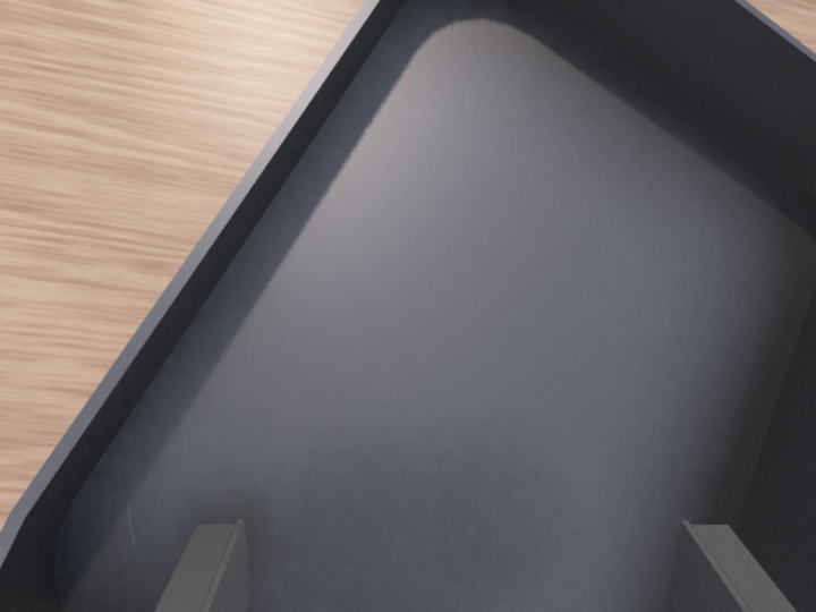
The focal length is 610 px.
To aim the arm at the tray seen at 474,330, jog it 7 mm to the right and 28 mm up.
To aim the arm at the spot at 77,92, jog it 84 mm to the left and 83 mm up.
Relative to my fingers, the spot at 802,328 is on my right.
The gap from the gripper tips to the spot at 594,473 is around 52 mm.
Along the gripper's pointing direction, the tray seen at 474,330 lies ahead of the fingertips by 46 mm.
The forward distance from the fingertips along the gripper's axis to the spot at 802,328 is 71 mm.
